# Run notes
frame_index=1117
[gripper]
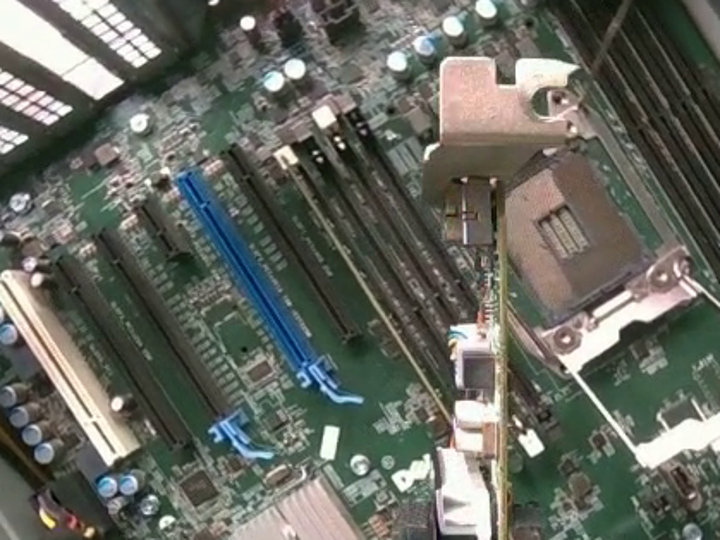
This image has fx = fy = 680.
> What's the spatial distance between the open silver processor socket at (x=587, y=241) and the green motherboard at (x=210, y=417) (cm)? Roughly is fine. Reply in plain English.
Estimated: 17 cm.
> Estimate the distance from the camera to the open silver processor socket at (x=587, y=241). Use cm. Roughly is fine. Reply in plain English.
Somewhere near 27 cm.
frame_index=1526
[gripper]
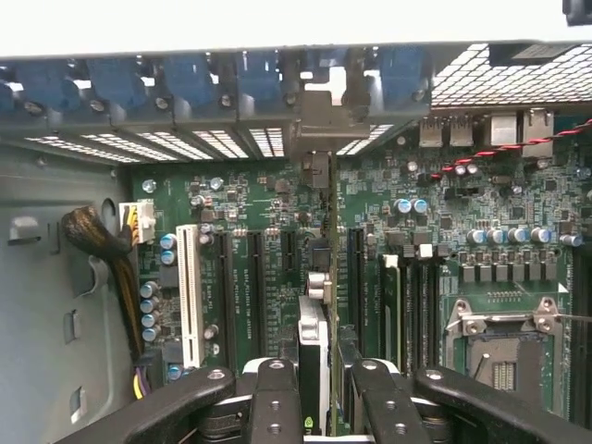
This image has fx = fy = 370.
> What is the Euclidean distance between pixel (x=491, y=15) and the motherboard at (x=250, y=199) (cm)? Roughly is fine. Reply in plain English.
The distance is about 17 cm.
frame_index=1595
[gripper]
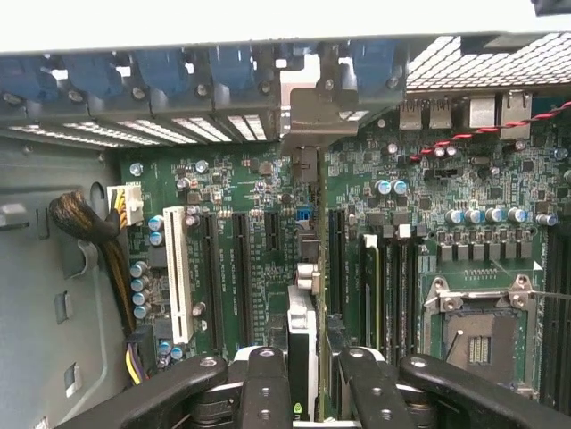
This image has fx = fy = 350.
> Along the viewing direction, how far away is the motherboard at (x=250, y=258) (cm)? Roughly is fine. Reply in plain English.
Roughly 23 cm.
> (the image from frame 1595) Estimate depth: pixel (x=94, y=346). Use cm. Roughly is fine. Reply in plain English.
It's roughly 20 cm from the lens.
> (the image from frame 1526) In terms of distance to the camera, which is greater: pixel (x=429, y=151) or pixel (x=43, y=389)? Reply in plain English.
Pixel (x=429, y=151), I'd say.
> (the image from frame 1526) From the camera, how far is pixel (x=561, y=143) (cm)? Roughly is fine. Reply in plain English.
The camera is 23 cm from pixel (x=561, y=143).
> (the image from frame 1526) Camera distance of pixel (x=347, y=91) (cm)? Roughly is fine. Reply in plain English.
12 cm, roughly.
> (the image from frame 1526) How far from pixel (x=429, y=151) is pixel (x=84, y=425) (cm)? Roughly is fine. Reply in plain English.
About 24 cm apart.
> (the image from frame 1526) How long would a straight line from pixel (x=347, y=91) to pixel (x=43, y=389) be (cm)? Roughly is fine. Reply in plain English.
Just about 17 cm.
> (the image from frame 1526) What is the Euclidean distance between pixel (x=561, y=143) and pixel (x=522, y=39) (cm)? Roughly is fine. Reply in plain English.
Roughly 19 cm.
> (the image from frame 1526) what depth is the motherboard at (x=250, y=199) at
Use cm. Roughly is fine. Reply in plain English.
Roughly 23 cm from the viewpoint.
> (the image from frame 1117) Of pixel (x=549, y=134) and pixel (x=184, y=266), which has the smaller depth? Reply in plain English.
Pixel (x=549, y=134).
